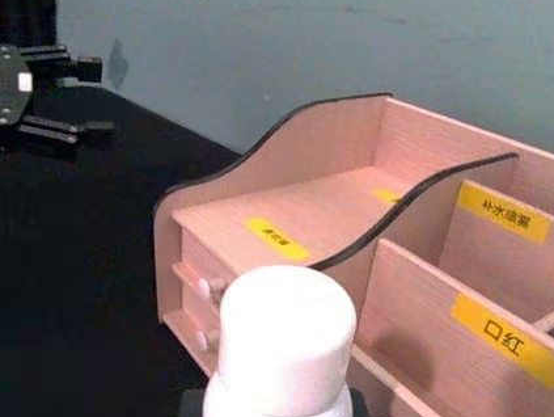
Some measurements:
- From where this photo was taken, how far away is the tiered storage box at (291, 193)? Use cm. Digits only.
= 35.0
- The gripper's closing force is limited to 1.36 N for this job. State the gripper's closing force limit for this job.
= The gripper's closing force limit is 1.36 N.
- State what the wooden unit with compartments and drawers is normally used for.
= It is normally used for storing and organizing small items.
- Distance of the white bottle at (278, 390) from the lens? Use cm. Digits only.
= 11.8
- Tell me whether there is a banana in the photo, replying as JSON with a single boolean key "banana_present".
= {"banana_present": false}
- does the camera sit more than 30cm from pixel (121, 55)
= yes
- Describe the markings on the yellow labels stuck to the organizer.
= The yellow labels have dark Chinese characters printed on them.
